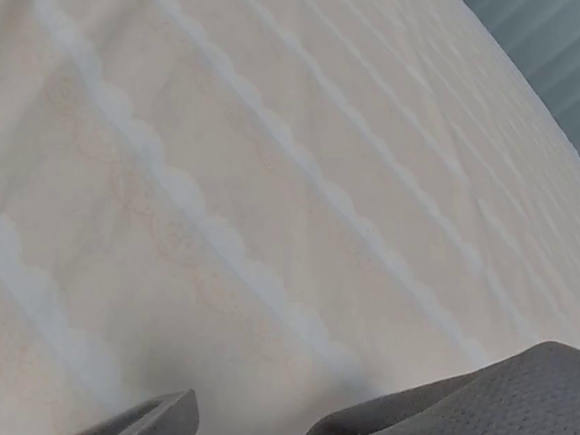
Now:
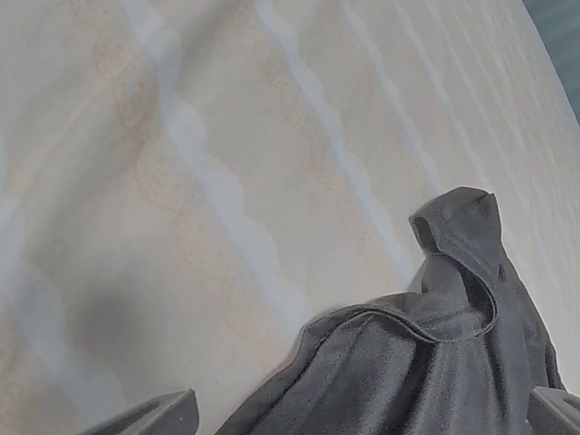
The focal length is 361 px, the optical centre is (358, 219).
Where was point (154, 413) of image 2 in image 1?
on the gripper
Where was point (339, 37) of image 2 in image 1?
[66, 139]
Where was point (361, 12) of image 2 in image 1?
[123, 79]
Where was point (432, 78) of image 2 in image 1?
[272, 132]
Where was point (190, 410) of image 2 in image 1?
on the gripper
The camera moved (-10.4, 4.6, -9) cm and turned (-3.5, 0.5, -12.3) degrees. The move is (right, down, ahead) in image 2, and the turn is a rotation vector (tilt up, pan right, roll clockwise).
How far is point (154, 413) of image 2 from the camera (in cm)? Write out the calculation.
Same point in image 1: it moves with the camera, so can't triangulate
Depth by eye ≈ 7.4 cm
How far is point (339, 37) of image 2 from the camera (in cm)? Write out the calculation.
Same point in image 1: (66, 139)
Lens distortion: too large to triangulate
Depth by eye ≈ 21.3 cm
